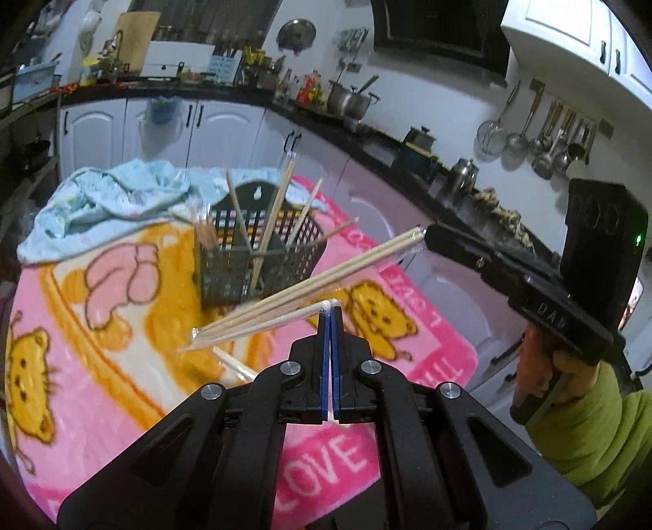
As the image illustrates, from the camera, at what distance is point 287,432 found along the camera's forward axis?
9.25 inches

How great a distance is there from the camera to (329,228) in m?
0.623

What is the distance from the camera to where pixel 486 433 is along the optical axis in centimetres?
4.6

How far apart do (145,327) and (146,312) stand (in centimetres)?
2.4

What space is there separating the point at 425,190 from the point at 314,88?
53.23 inches

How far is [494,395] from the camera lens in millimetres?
472

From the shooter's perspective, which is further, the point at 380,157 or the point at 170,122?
the point at 170,122

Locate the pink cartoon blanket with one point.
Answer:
(102, 359)

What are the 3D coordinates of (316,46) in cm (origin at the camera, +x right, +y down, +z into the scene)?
(-8.1, -173.1, 149.4)

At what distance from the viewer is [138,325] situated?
255 millimetres

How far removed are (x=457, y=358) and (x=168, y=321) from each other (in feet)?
1.661

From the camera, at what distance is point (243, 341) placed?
31.0 cm

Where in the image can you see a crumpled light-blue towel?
(110, 204)

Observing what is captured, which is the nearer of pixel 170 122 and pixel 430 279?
pixel 430 279

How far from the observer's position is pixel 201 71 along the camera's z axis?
123.5 centimetres

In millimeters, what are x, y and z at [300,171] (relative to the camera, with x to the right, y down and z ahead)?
(-112, -390, 1059)

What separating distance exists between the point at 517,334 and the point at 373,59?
5.737 ft

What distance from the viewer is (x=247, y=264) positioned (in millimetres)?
309

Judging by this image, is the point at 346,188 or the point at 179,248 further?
the point at 346,188

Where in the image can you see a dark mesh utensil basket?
[255,261]
